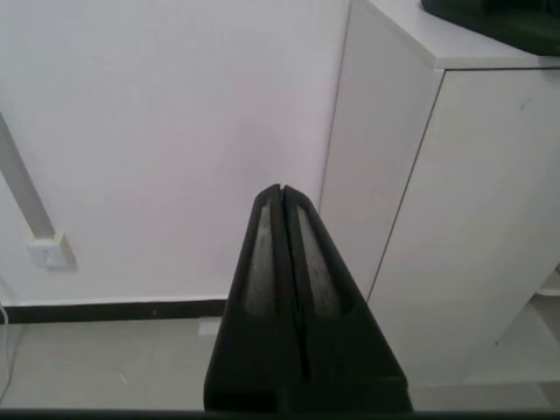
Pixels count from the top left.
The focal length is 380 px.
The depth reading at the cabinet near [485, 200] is 47 cm.
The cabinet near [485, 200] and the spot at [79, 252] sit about 83 cm from each other.
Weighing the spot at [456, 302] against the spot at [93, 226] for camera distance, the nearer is the spot at [456, 302].
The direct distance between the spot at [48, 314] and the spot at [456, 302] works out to 99 cm.
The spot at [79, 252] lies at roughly 86 cm from the camera.
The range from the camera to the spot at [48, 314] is 97 cm.
